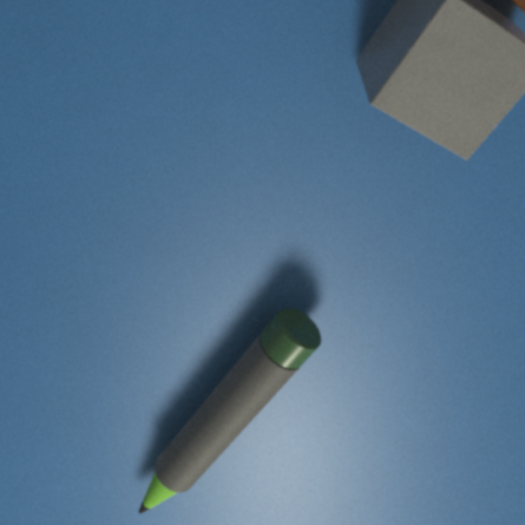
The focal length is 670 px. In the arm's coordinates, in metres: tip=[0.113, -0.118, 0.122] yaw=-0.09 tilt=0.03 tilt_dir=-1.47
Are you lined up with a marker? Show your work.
Marker: pixel (234, 404)
Spot straight below the gripper: (262, 103)
Offset right in the image ≈ -0.009 m
Offset up in the image ≈ -0.111 m
Image right, in the arm's axes = (cos(yaw), sin(yaw)) = (cos(-0.09), sin(-0.09)) = (0.996, -0.090)
Image up, in the arm's axes = (-sin(yaw), cos(yaw)) = (0.090, 0.996)
Move = offset right × image right + offset up × image up = -0.009 × (0.996, -0.090) + (-0.111) × (0.090, 0.996) = (-0.019, -0.110) m
Target = tip + move = (0.113, -0.118) + (-0.019, -0.110) = (0.094, -0.228) m
Length of the move = √((-0.019)² + (-0.110)²) = 0.112 m
Lined up (within 0.02 m)? 0.112 ≥ 0.02, so no
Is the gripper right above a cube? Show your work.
Cube: pixel (447, 63)
Spot straight below the gripper: (262, 103)
Offset right in the image ≈ 0.045 m
Offset up in the image ≈ 0.024 m
Image right, in the arm's axes = (cos(yaw), sin(yaw)) = (cos(-0.09), sin(-0.09)) = (0.996, -0.090)
Image up, in the arm's axes = (-sin(yaw), cos(yaw)) = (0.090, 0.996)
Move = offset right × image right + offset up × image up = 0.045 × (0.996, -0.090) + 0.024 × (0.090, 0.996) = (0.047, 0.020) m
Target = tip + move = (0.113, -0.118) + (0.047, 0.020) = (0.160, -0.098) m
Length of the move = √(0.047² + 0.020²) = 0.051 m
Lined up (within 0.02 m)? 0.051 ≥ 0.02, so no
